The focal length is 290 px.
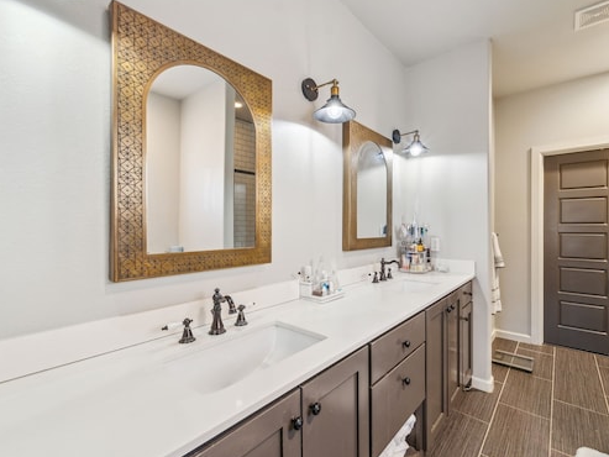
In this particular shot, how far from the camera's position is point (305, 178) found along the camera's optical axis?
5.51ft

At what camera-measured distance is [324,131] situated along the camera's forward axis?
5.92ft

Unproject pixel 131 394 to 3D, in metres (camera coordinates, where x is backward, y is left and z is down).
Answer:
(-0.76, 0.42, 0.41)

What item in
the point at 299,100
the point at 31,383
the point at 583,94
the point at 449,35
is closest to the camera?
the point at 31,383

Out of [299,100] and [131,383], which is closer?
[131,383]

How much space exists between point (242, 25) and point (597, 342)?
4067 millimetres

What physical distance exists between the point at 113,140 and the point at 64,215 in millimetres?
270

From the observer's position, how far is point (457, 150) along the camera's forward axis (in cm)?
235

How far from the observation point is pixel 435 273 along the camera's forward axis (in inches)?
92.2

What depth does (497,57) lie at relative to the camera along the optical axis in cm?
245

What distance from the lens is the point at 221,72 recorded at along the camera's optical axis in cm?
125

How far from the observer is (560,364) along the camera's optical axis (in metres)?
2.53

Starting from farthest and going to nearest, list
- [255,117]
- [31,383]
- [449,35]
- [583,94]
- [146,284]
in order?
[583,94], [449,35], [255,117], [146,284], [31,383]

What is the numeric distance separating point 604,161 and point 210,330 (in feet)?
12.4

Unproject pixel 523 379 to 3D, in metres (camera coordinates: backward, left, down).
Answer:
(-2.32, -1.82, 1.25)

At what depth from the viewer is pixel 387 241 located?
7.70 ft

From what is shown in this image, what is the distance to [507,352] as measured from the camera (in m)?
2.80

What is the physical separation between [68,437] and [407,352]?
1.22m

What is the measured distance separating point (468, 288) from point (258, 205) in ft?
5.86

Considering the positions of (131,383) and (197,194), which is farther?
(197,194)

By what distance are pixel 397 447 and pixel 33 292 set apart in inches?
62.5

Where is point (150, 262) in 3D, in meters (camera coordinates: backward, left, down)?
(-1.04, 0.53, 0.11)

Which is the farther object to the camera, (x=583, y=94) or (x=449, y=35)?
(x=583, y=94)
